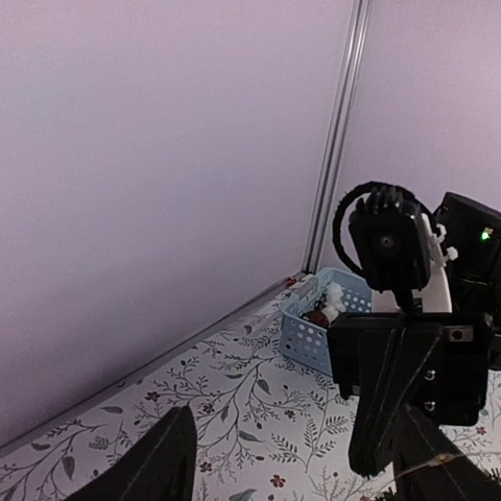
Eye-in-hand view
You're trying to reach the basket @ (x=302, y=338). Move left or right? right
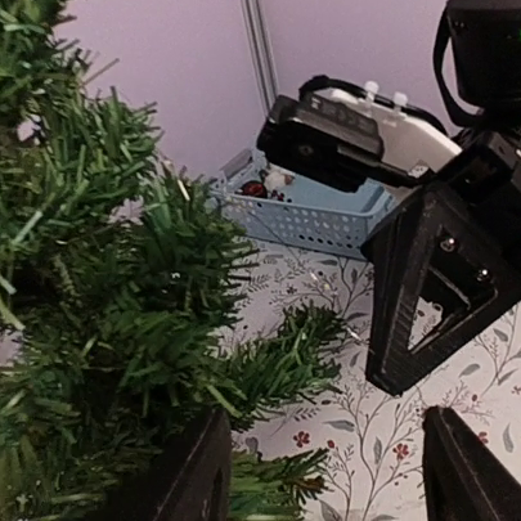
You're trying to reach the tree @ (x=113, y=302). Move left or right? left
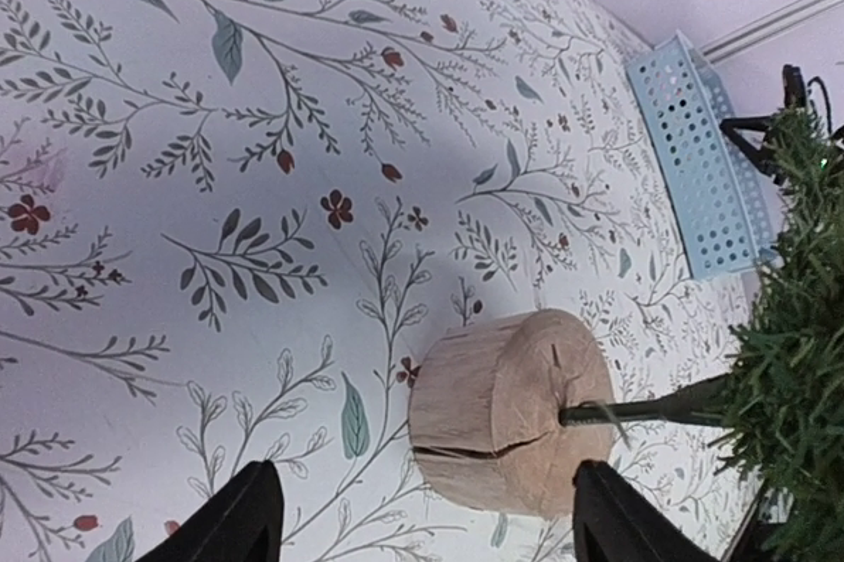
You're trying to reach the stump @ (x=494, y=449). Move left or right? right
